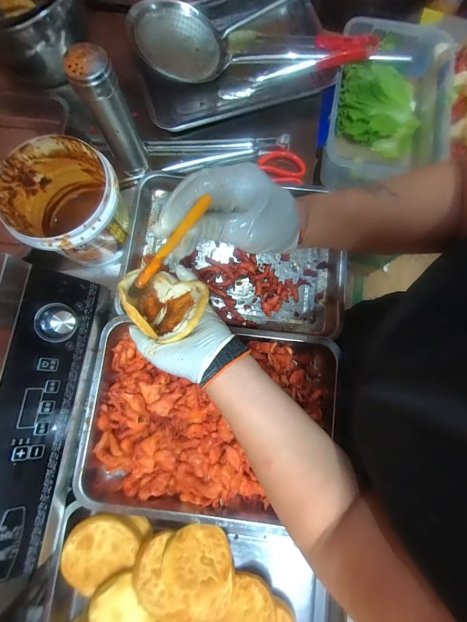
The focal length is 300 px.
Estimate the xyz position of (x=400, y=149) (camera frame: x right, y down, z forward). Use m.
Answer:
(0.419, -0.405, 0.746)

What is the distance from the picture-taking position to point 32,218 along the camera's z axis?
50.8 centimetres

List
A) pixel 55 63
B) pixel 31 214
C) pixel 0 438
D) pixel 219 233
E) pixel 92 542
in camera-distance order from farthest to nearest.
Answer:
pixel 55 63 → pixel 31 214 → pixel 92 542 → pixel 0 438 → pixel 219 233

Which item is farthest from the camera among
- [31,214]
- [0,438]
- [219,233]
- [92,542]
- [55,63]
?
[55,63]

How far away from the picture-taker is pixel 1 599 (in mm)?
404

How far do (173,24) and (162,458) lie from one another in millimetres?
819

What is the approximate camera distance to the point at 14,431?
400mm

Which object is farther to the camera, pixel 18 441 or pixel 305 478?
pixel 18 441

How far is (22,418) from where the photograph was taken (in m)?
0.40

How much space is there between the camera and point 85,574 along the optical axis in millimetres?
456

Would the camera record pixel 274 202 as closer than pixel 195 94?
Yes

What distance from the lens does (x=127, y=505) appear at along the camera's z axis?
458 mm

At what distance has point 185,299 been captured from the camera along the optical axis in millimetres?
384

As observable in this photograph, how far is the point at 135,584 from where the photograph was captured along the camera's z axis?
42.5cm

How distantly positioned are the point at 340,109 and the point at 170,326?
27.77 inches

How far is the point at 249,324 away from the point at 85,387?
0.29 metres

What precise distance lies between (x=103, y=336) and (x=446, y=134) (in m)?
0.82

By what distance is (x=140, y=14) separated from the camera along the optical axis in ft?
1.83

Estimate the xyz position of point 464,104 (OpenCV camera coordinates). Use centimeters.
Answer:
(50.5, -45.1, 65.0)

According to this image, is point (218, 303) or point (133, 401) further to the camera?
point (218, 303)

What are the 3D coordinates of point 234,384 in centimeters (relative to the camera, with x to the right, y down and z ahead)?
(0.2, 7.9, 32.1)

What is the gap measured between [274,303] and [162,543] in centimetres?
41.8
